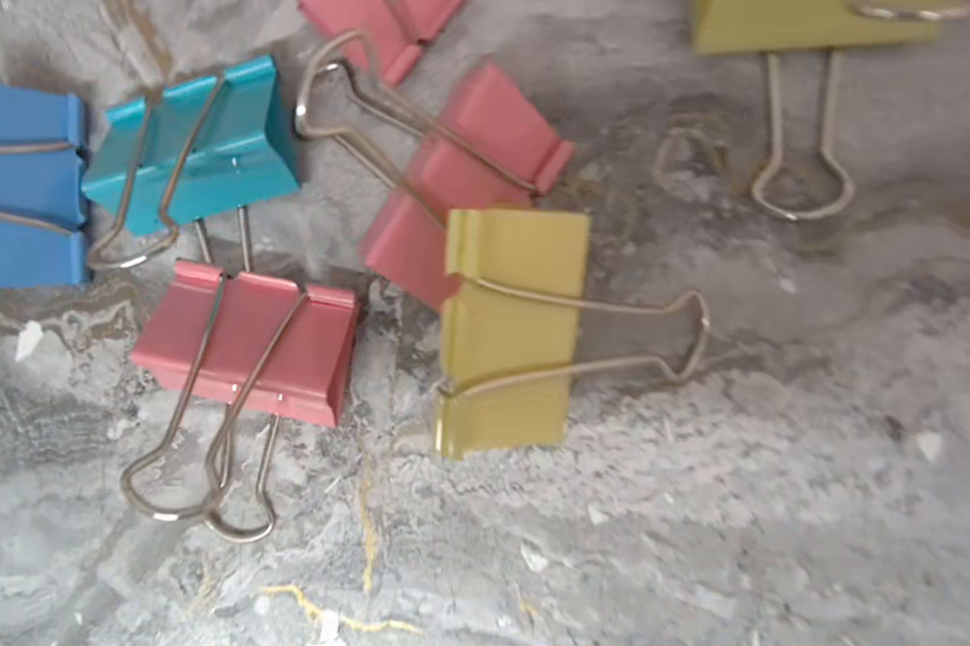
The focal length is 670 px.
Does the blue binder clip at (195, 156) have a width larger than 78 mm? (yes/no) No
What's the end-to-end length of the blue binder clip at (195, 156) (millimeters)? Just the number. 57
